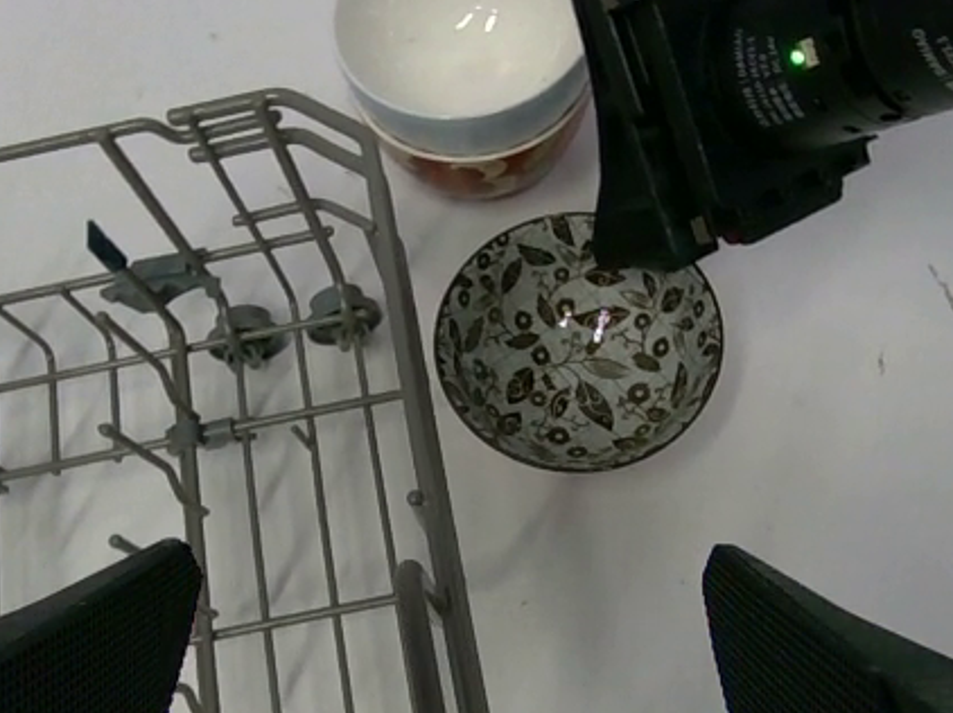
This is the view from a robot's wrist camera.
How far are the pincers' tips from the white bowl at pixel (464, 14)? Answer in a sentence.
That's about 36.8 cm.
How far is the flower bowl at pixel (583, 341) from me, looking through this camera? Answer in a sentence.
The depth is 40.7 cm.
Could you tell me how far to the left or right the flower bowl at pixel (583, 341) is from the fingers? Tell me briefly.
5.0 cm to the right, more or less.
